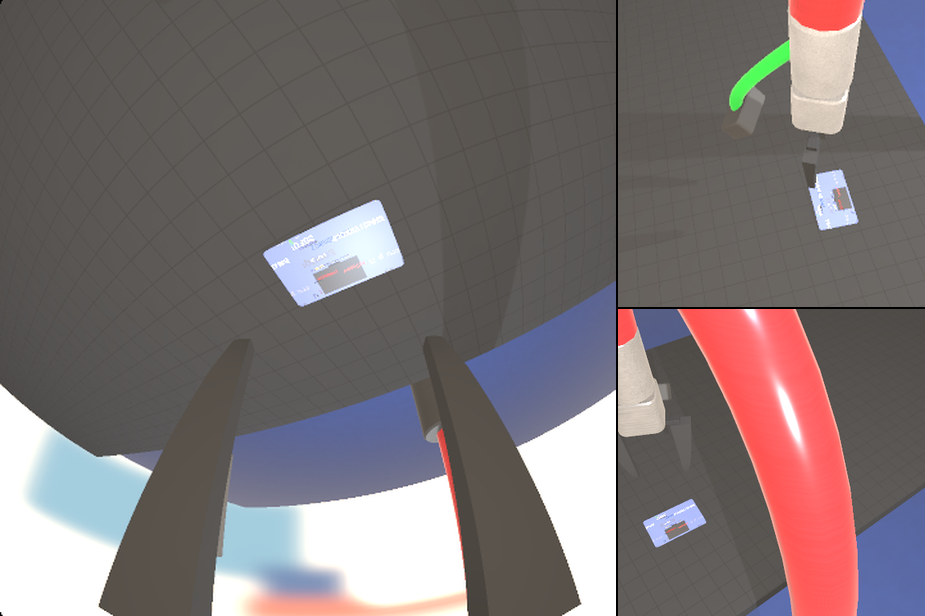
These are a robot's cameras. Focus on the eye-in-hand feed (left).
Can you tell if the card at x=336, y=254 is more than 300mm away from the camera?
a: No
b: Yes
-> a
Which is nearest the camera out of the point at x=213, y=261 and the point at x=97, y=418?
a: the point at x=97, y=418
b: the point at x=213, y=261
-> b
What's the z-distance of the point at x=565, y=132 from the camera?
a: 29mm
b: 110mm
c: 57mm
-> b
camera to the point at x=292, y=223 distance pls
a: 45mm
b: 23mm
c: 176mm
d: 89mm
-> c
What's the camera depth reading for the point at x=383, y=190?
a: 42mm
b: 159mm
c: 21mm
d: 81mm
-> b
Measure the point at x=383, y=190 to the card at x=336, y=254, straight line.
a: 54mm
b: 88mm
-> a
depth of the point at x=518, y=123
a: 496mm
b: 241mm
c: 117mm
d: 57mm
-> c
